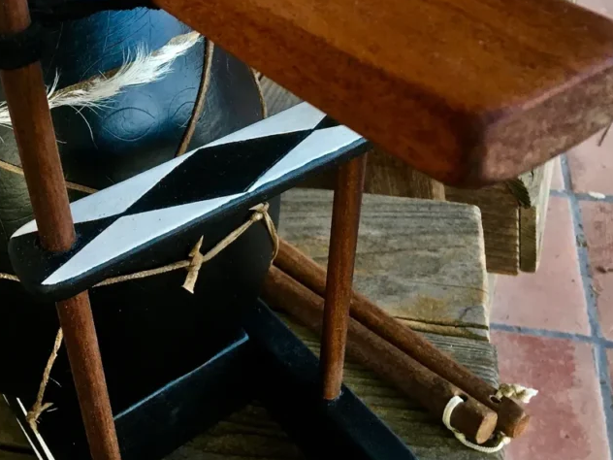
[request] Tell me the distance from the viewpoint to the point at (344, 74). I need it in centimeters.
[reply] 52.6 cm.
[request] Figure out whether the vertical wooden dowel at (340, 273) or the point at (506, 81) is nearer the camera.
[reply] The point at (506, 81).
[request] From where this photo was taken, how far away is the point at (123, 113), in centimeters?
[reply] 73.0 cm.
